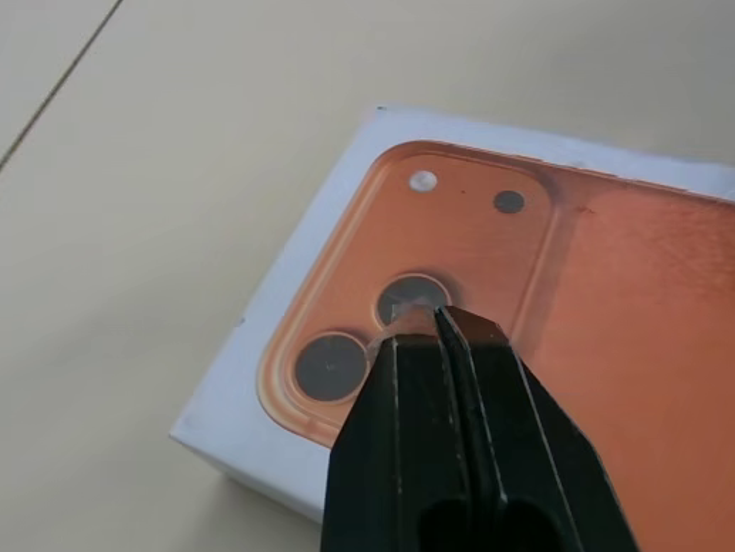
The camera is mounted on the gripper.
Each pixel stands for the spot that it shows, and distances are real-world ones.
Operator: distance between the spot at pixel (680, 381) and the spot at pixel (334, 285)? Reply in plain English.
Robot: The segment joining the spot at pixel (680, 381) and the spot at pixel (334, 285) has a length of 7 cm.
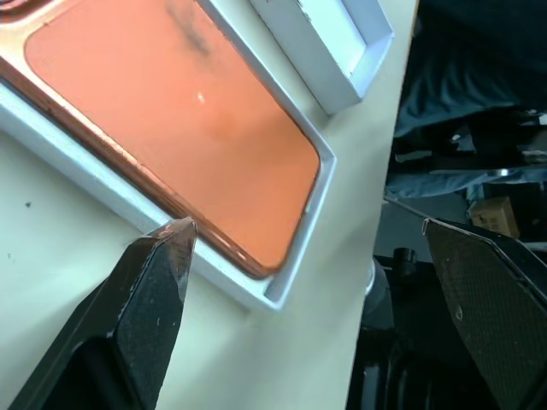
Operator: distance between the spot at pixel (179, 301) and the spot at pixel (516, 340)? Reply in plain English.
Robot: The segment joining the spot at pixel (179, 301) and the spot at pixel (516, 340) has a length of 7 cm.
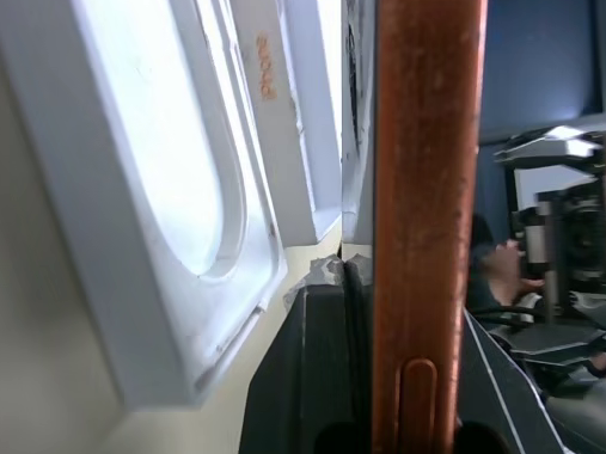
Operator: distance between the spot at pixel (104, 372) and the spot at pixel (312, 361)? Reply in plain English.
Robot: The segment joining the spot at pixel (104, 372) and the spot at pixel (312, 361) has a length of 9 cm.
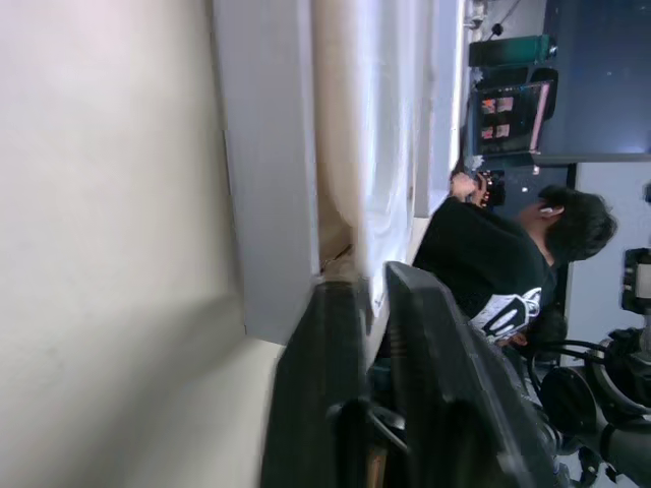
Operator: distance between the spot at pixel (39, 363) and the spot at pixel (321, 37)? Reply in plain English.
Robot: The segment joining the spot at pixel (39, 363) and the spot at pixel (321, 37) has a length of 7 cm.
